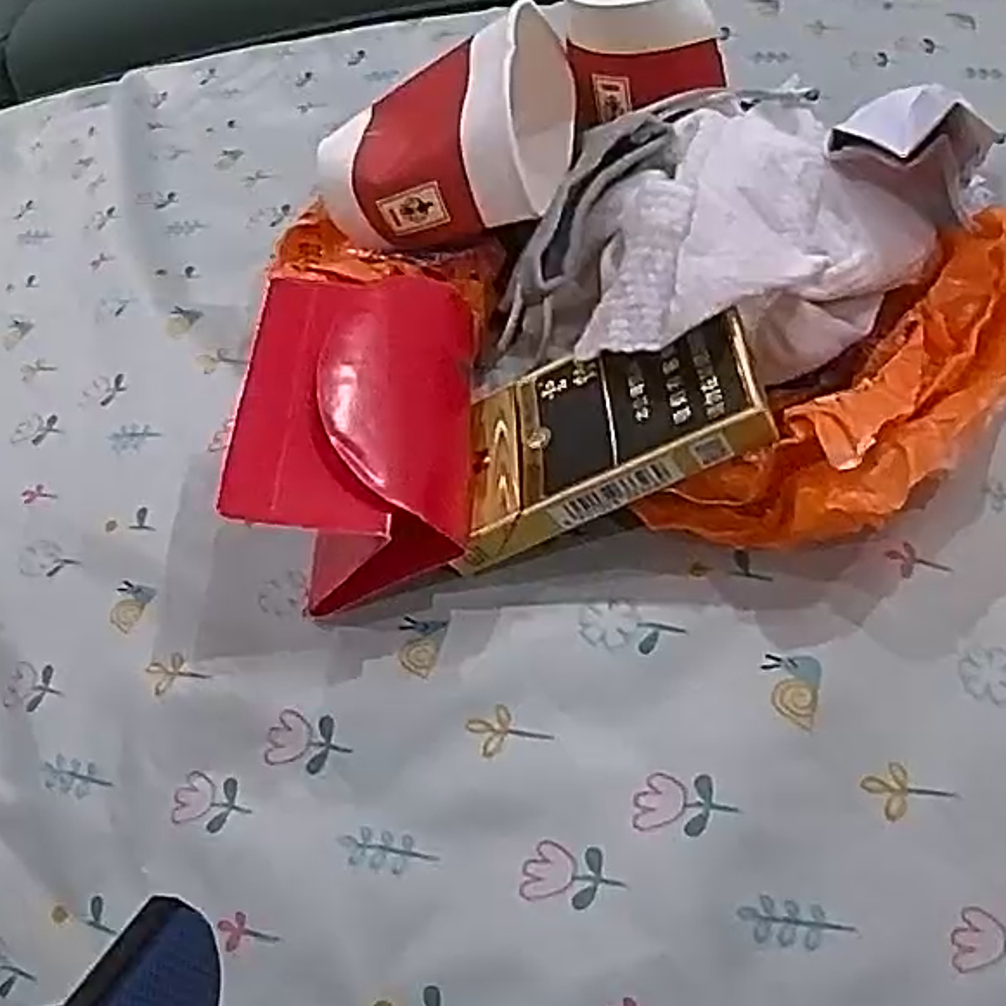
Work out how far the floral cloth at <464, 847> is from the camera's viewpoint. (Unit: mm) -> 242 millimeters
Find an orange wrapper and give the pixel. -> <915, 397>
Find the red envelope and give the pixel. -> <361, 432>
